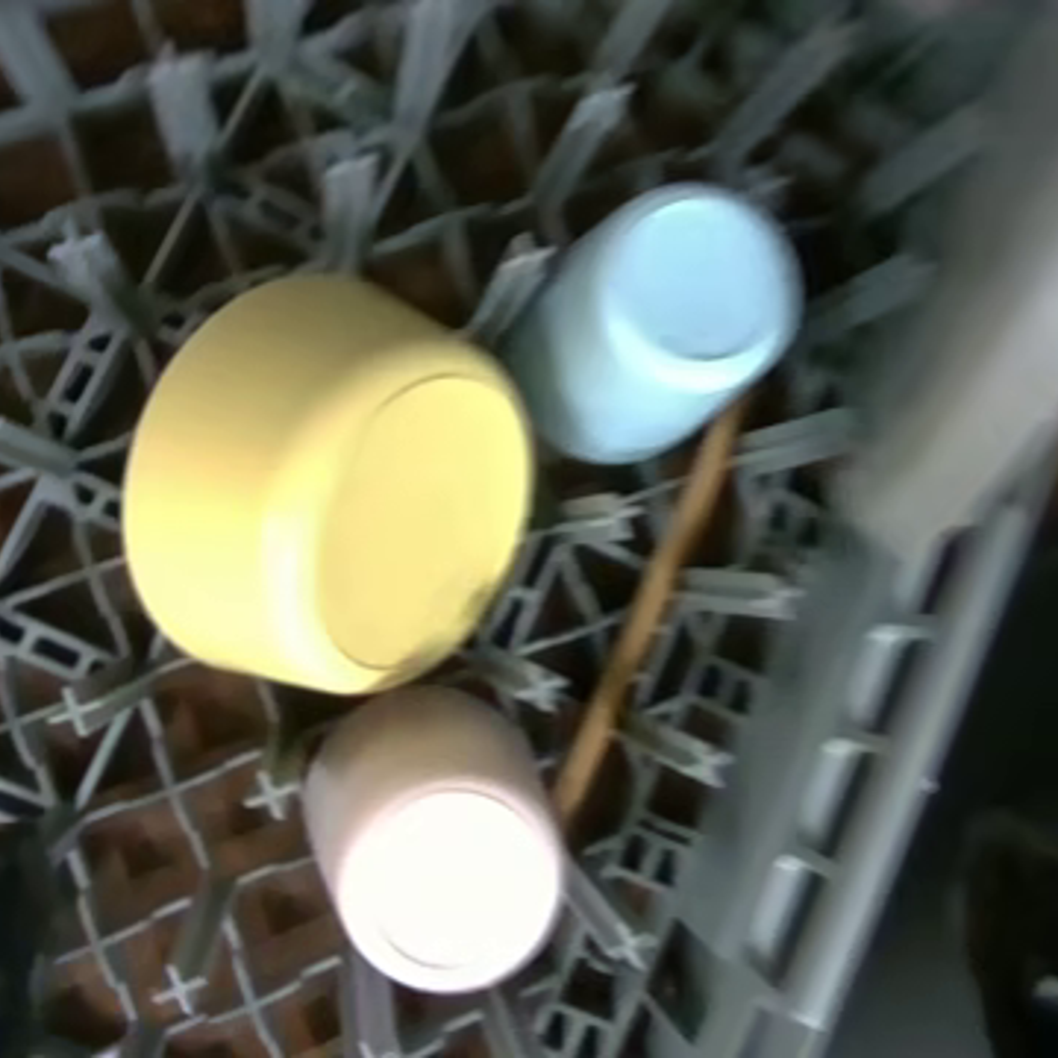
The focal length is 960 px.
Query: Does the yellow bowl have a width larger than 1.8 inches? Write 1 for yes and 0 for no.
Result: 1
Query: Give the depth of the yellow bowl relative to the camera.
Result: 8.6 inches.
